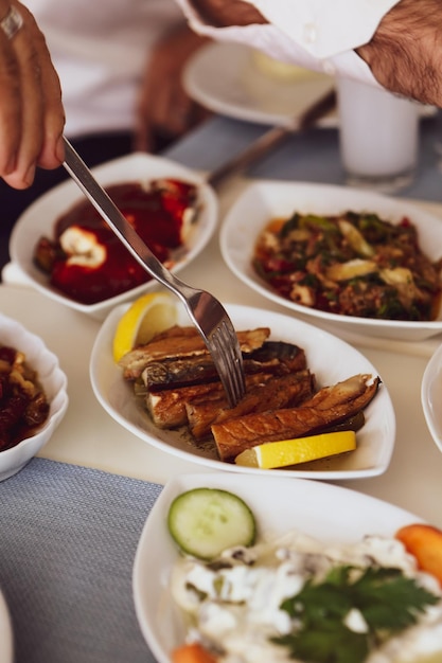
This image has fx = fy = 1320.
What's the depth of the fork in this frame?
Seen from the camera, the fork lies at a depth of 30.0 inches.
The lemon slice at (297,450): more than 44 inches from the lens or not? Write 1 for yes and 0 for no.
0
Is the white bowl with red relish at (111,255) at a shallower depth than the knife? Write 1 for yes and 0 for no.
1
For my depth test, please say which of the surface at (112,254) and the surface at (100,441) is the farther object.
Measured from the camera, the farther of the surface at (112,254) and the surface at (100,441) is the surface at (112,254).
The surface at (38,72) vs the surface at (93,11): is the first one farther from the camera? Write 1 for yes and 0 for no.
0
